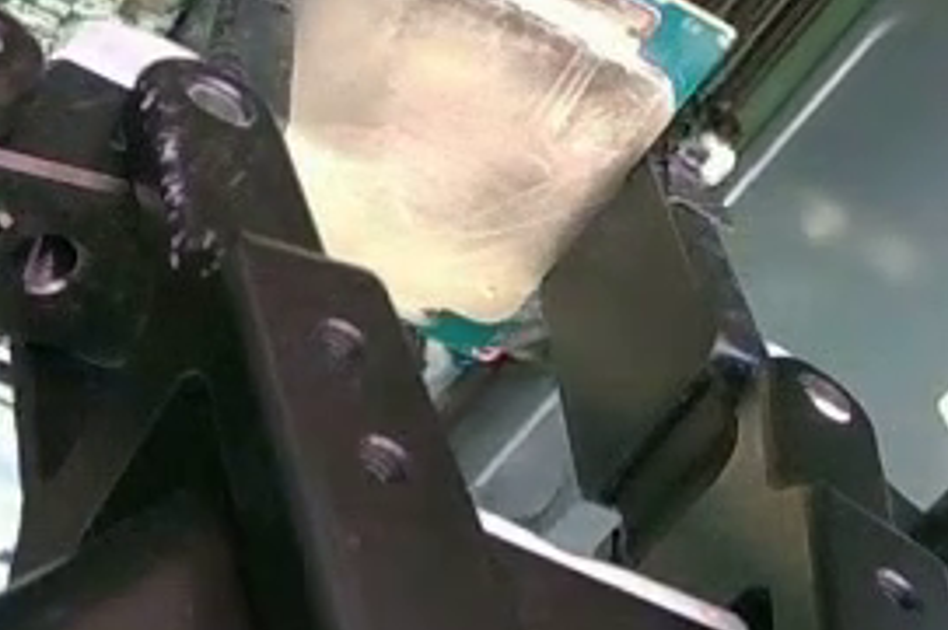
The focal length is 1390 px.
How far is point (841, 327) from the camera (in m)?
0.276
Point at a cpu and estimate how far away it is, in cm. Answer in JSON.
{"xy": [463, 120], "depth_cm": 14.7}
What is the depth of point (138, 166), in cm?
10.7
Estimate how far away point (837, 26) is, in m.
0.313
